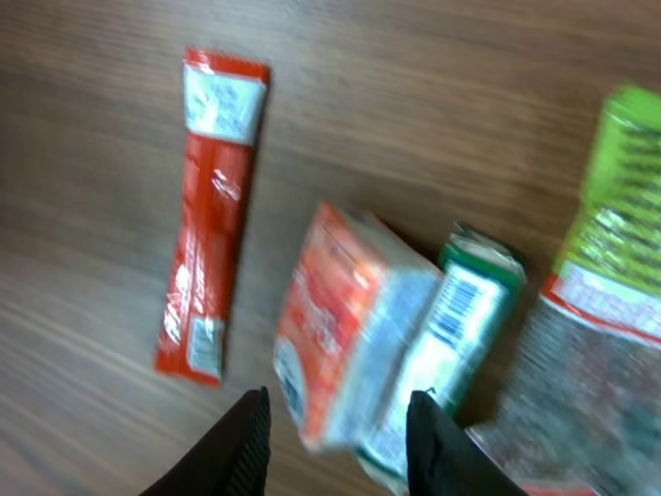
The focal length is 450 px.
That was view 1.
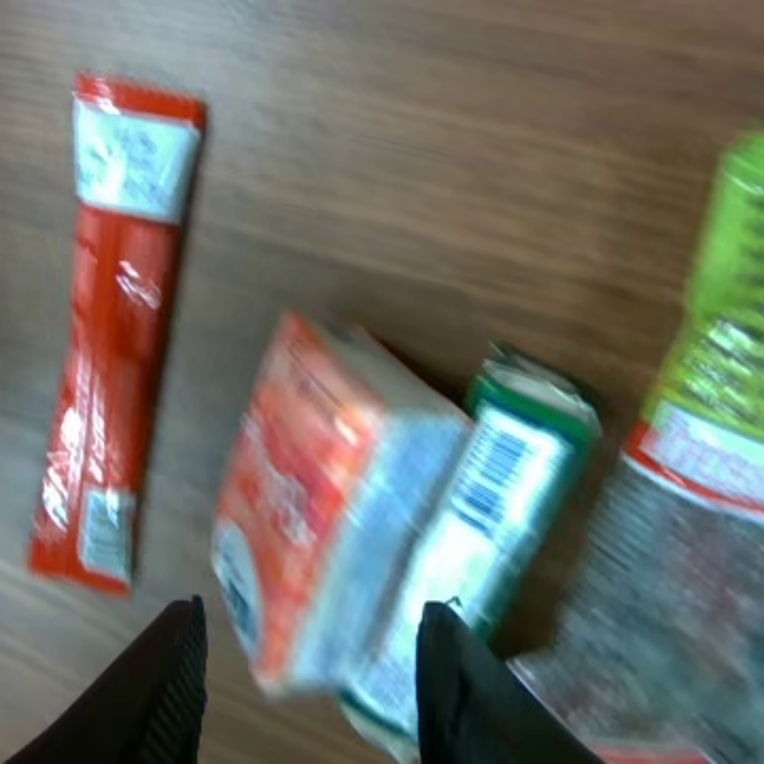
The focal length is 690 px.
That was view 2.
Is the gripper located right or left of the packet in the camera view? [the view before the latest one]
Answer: right
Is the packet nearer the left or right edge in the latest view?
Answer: left
